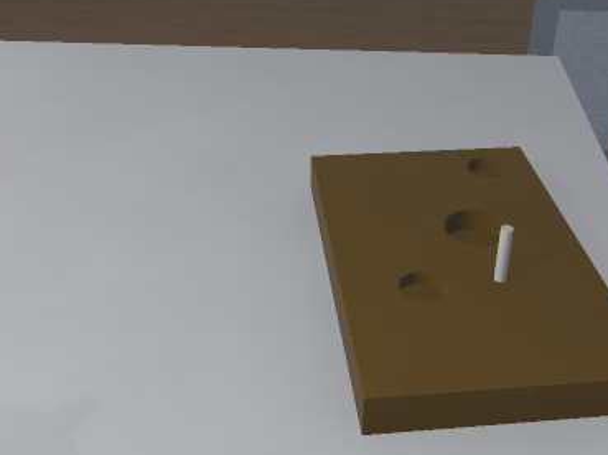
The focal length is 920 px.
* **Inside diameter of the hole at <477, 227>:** 1.1 in
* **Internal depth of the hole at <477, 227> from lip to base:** 0.4 in
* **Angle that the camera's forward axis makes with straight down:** 57 degrees
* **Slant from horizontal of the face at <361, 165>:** 0 degrees
